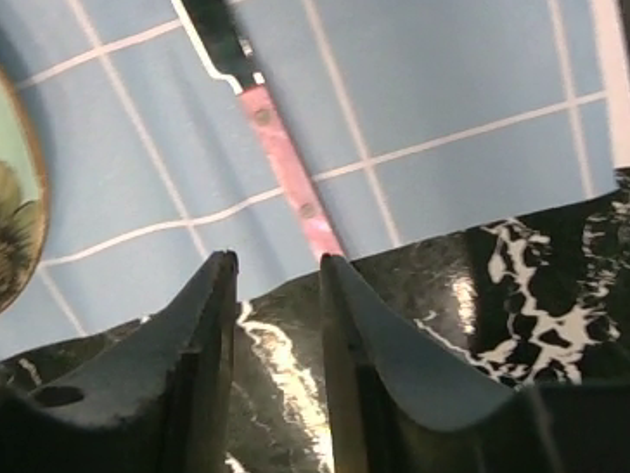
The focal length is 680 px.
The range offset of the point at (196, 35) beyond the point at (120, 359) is 0.159 m.
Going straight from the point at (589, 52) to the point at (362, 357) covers 0.204 m.
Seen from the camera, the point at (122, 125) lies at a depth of 0.272 m.
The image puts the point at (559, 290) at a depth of 0.321 m.
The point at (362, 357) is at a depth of 0.092 m.
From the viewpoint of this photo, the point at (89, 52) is 0.254 m away.
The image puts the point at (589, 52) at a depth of 0.252 m.
